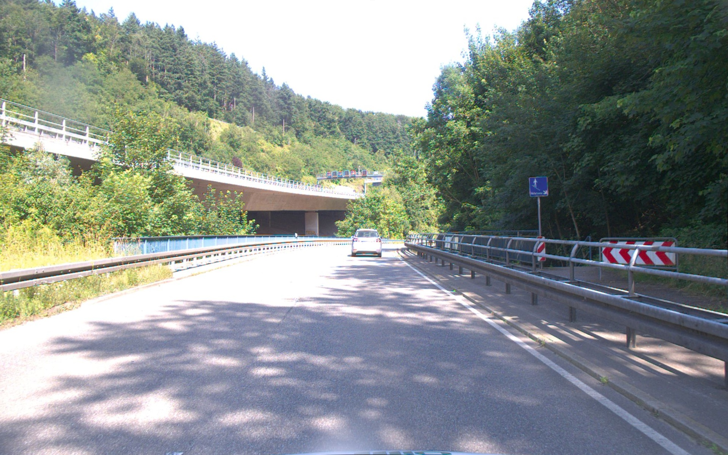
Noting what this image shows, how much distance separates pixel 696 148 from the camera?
11.1 meters

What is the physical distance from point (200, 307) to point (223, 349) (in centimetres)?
420

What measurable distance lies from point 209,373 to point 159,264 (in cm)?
1121

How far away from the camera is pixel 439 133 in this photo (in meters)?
45.8

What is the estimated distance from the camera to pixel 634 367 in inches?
256

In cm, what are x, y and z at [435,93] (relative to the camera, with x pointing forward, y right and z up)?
(4644, 496, 944)

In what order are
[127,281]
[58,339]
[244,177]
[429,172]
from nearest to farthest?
[58,339] → [127,281] → [429,172] → [244,177]

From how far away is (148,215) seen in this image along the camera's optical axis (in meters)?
21.8

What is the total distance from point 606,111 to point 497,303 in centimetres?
1041

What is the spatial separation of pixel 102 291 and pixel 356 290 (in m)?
5.75

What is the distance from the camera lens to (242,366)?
21.8ft

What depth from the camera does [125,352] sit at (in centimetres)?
744

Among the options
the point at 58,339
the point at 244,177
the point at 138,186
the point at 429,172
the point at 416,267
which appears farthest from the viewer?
the point at 244,177

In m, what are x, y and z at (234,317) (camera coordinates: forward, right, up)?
(10.29, -2.28, -1.51)

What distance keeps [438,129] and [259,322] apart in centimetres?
3940

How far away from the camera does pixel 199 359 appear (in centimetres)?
709

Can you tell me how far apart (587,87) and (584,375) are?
646 inches

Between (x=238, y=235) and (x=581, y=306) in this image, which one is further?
(x=238, y=235)

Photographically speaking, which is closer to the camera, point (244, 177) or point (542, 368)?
point (542, 368)

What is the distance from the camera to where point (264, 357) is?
23.5 feet

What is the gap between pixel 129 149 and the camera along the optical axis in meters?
26.6

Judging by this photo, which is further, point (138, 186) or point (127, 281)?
point (138, 186)

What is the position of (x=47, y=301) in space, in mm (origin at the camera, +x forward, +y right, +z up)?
(10517, -5530, -1267)
